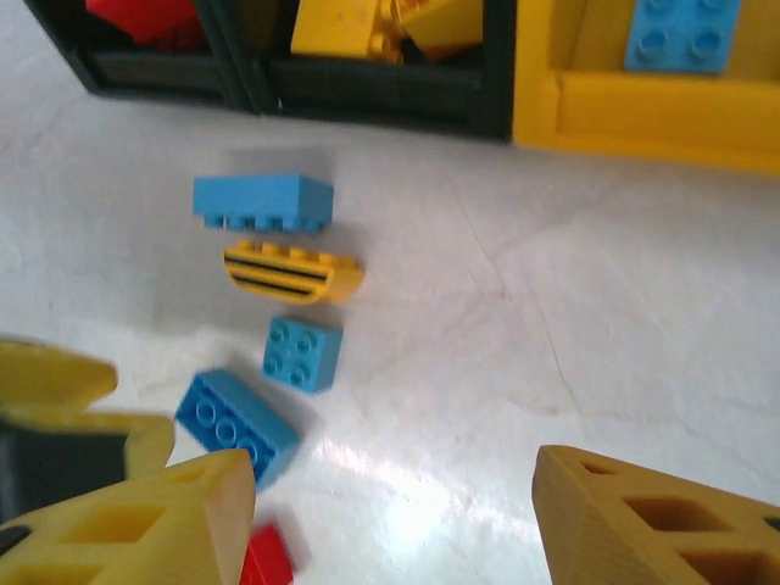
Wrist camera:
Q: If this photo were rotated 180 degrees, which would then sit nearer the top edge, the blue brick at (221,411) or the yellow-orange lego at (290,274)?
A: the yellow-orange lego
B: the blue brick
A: B
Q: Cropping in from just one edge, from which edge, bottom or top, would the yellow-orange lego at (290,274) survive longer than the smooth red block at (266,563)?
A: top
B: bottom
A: B
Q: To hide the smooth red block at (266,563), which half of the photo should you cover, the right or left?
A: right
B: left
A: B
